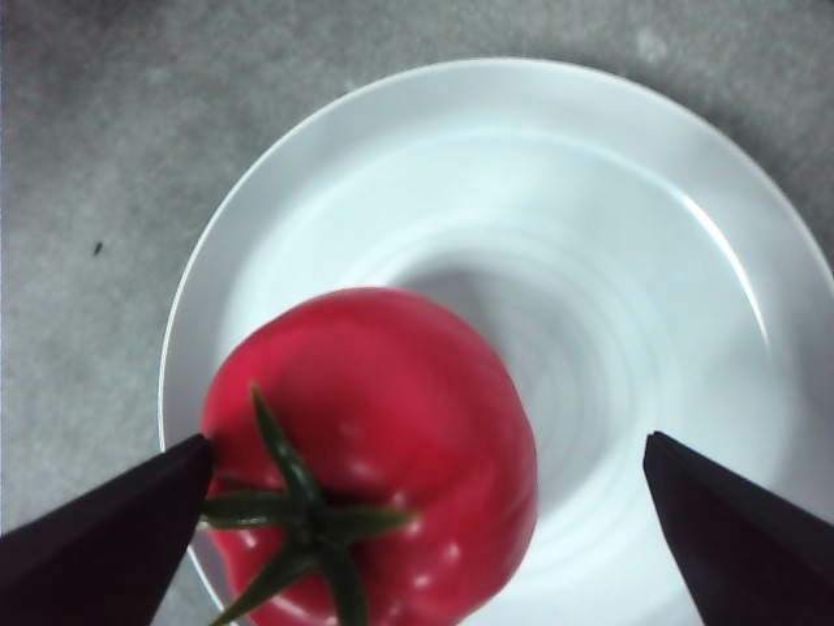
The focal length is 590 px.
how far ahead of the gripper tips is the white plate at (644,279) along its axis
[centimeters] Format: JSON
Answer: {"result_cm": 4.8}
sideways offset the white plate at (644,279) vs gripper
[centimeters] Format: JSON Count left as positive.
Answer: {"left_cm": -5.8}
